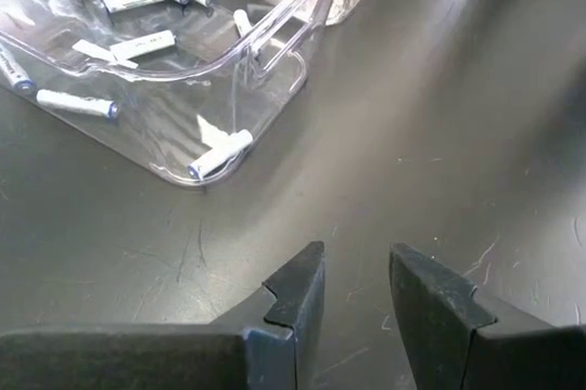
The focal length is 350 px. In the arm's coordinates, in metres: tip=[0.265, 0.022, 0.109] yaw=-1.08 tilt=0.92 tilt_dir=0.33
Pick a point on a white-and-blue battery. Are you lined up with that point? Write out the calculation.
White-and-blue battery: pixel (15, 75)
Where the gripper would land if lowered straight down: (306, 329)
Gap right in the image ≈ -0.191 m
Gap up in the image ≈ 0.139 m
Image right, in the arm's axes = (cos(yaw), sin(yaw)) = (cos(-1.08), sin(-1.08)) = (0.471, -0.882)
Image up, in the arm's axes = (-sin(yaw), cos(yaw)) = (0.882, 0.471)
Move = gap right × image right + gap up × image up = -0.191 × (0.471, -0.882) + 0.139 × (0.882, 0.471) = (0.033, 0.234) m
New position = tip + move = (0.265, 0.022) + (0.033, 0.234) = (0.298, 0.256) m
Distance to move = √(0.033² + 0.234²) = 0.236 m
Lined up (within 0.02 m)? 0.236 ≥ 0.02, so no
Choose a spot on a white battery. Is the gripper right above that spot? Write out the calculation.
White battery: pixel (59, 101)
Where the gripper would land if lowered straight down: (306, 329)
Gap right in the image ≈ -0.162 m
Gap up in the image ≈ 0.125 m
Image right, in the arm's axes = (cos(yaw), sin(yaw)) = (cos(-1.08), sin(-1.08)) = (0.471, -0.882)
Image up, in the arm's axes = (-sin(yaw), cos(yaw)) = (0.882, 0.471)
Move = gap right × image right + gap up × image up = -0.162 × (0.471, -0.882) + 0.125 × (0.882, 0.471) = (0.034, 0.202) m
New position = tip + move = (0.265, 0.022) + (0.034, 0.202) = (0.299, 0.224) m
Distance to move = √(0.034² + 0.202²) = 0.205 m
Lined up (within 0.02 m)? 0.205 ≥ 0.02, so no
